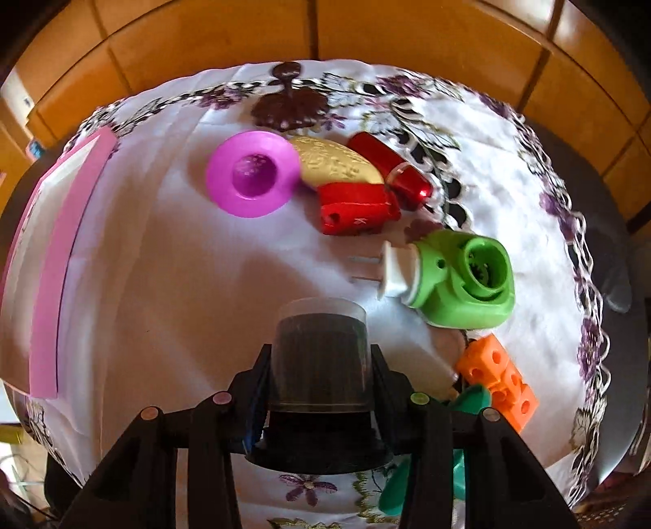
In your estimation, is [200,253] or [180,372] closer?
[180,372]

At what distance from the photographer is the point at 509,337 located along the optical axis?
12.4 cm

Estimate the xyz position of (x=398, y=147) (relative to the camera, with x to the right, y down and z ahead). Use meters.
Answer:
(0.065, -0.114, 0.178)

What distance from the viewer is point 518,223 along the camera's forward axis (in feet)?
0.504

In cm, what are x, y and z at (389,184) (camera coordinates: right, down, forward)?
(4.4, -6.3, 14.6)

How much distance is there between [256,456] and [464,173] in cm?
23.1

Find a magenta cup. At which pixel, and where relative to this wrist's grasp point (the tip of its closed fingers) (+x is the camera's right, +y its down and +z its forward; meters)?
[252,177], offset (-0.043, -0.103, 0.013)

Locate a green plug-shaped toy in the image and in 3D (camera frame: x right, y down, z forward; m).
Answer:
(464, 281), at (0.065, -0.001, 0.100)

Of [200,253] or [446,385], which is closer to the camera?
[446,385]

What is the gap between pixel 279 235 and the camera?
15.0 centimetres

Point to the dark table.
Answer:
(610, 244)

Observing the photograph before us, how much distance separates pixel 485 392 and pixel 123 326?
21.4 centimetres

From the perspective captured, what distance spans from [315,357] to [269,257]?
0.077m

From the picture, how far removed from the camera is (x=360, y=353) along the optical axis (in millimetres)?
90

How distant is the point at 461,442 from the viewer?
60 millimetres

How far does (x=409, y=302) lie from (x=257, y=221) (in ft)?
0.341

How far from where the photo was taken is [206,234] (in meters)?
0.150

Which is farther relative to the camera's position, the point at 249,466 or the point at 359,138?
the point at 359,138

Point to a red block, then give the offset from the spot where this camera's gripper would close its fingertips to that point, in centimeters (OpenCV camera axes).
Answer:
[356,208], offset (1.8, -7.6, -0.3)

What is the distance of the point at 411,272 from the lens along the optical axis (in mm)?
110

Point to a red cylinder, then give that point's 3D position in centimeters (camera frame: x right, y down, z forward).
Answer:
(389, 169), at (4.4, -7.3, 14.4)

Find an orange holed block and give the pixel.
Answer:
(499,377)

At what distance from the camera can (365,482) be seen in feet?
0.323
